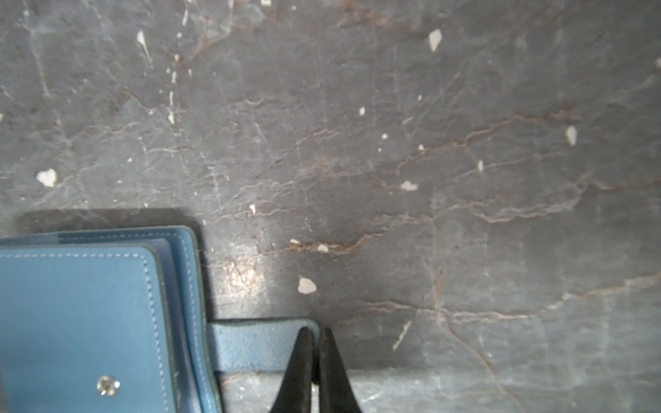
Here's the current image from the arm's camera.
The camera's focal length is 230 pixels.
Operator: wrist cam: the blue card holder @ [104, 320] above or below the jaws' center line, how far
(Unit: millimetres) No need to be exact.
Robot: up 15
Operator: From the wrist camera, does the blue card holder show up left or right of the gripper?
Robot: left
